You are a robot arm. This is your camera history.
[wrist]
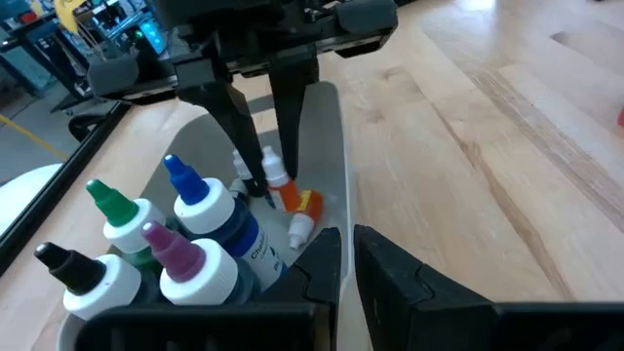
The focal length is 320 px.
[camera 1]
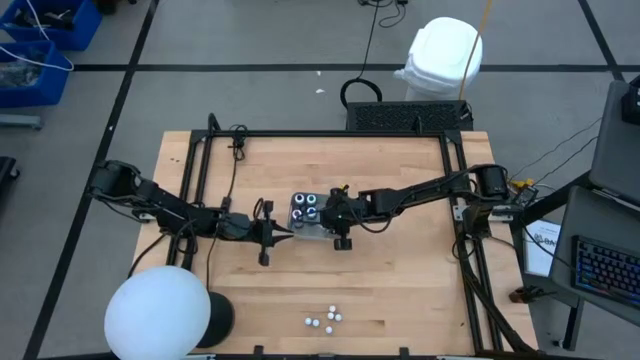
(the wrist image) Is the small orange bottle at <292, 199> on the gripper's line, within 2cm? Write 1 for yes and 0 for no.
0
